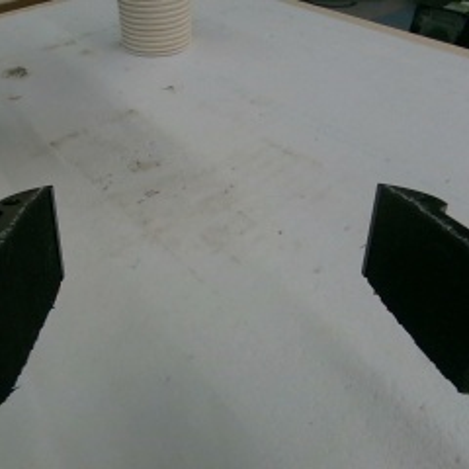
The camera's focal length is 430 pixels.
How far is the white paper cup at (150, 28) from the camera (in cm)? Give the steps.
Real span ≈ 6.8 cm
Endpoints: (122, 28), (190, 28)
Span in the image = 190 − 122 = 68 px
Depth = focal length × real span ÷ span in the image = 430 × 6.8 ÷ 68 = 43.0 cm
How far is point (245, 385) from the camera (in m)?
0.176
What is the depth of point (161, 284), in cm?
21.6
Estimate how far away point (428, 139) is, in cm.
29.7
